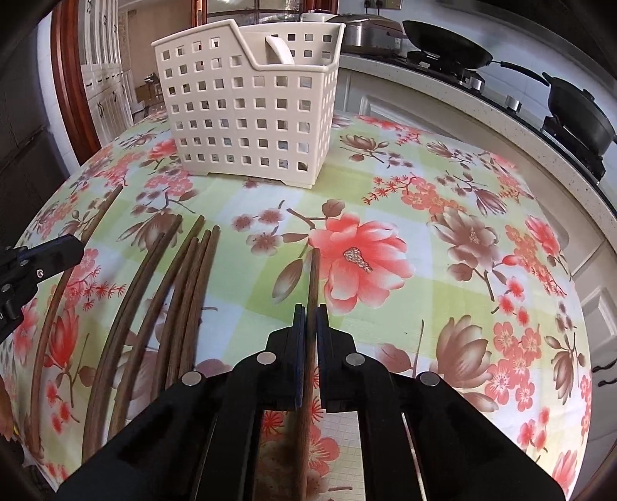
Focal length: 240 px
Operator: From the camera, how far is the point at (140, 187)? Round it.
Robot: 21 cm
Operator: How much distance separates the camera from the basket seen at (251, 108)? Round it.
Robot: 15 cm
Operator: Estimate the camera's range to the point at (163, 137). Round it.
Robot: 29 cm
Operator: How far does the point at (221, 285) lie from the point of view of this shot? Round it.
Robot: 14 cm
